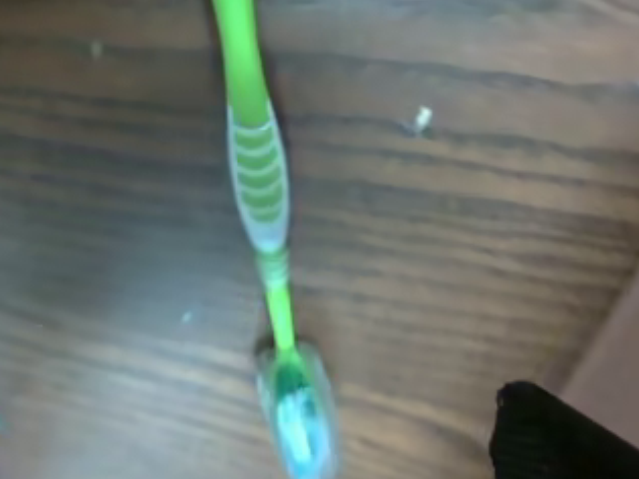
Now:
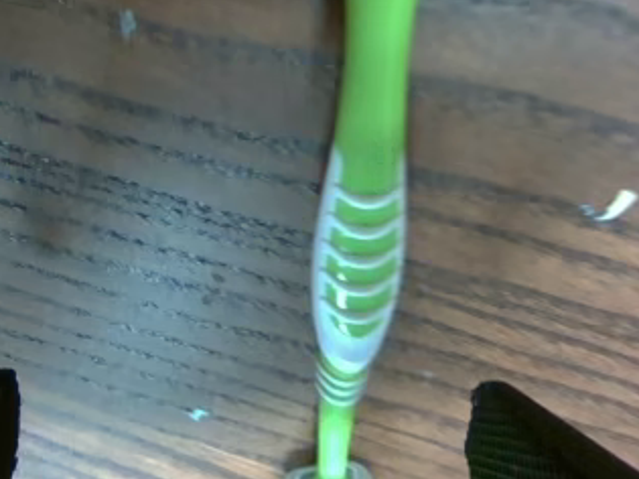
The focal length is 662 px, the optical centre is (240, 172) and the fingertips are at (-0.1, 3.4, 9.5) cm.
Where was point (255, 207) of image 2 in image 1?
[195, 156]
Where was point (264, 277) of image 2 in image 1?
[211, 205]
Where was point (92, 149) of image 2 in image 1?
[85, 133]
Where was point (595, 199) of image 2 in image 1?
[406, 116]
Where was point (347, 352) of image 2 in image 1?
[267, 235]
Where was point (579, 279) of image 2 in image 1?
[414, 173]
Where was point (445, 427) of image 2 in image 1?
[357, 302]
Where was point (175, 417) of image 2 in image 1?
[172, 323]
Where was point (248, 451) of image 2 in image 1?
[227, 345]
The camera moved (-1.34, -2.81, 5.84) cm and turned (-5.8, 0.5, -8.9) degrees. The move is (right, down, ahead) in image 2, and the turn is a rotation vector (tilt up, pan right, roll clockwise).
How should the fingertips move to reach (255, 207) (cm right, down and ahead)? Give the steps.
Match in image 1: (195, 156)
Lens distortion: small
Corrected for the turn = (195, 156) rotated by (5.8, -0.5, 8.9) degrees = (197, 81)
Parallax in y = 81 - 207 = -126 px
Pixels from centre = 81 - 172 = -91 px
Depth = (focal length · move down - pixels from centre · move ahead) / parallax = (662 · (-2.81) - (-91) · 5.84) / (-126) = (-1860.22 - (-531.44)) / (-126) = -1328.78 / (-126) = 10.5 cm
Right of the camera = (x - centre x) · depth / focal length = (255 - 240) · 10.5 / 662 = 0.2 cm
Down from the camera = (y - centre y) · depth / focal length = (207 - 172) · 10.5 / 662 = 0.6 cm
Offset = (right, down, depth) - fingertips = (0.2, 0.6, 10.5) - (-0.1, 3.4, 9.5) = (0.3, -2.8, 1.0) cm
Would closing now pinch that exact spot? no
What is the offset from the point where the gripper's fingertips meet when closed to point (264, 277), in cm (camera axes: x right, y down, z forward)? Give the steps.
Match in image 1: (211, 205)
Lens distortion: small
Corrected for the turn = (211, 205) rotated by (5.8, -0.5, 8.9) degrees = (206, 133)
Parallax in y = 133 - 277 = -144 px
Pixels from centre = 133 - 172 = -39 px
Depth = (focal length · move down - pixels from centre · move ahead) / parallax = (662 · (-2.81) - (-39) · 5.84) / (-144) = (-1860.22 - (-227.76)) / (-144) = -1632.46 / (-144) = 11.3 cm
Right of the camera = (x - centre x) · depth / focal length = (264 - 240) · 11.3 / 662 = 0.4 cm
Down from the camera = (y - centre y) · depth / focal length = (277 - 172) · 11.3 / 662 = 1.8 cm
Offset = (right, down, depth) - fingertips = (0.4, 1.8, 11.3) - (-0.1, 3.4, 9.5) = (0.5, -1.6, 1.8) cm
Would closing now pinch that exact spot? no
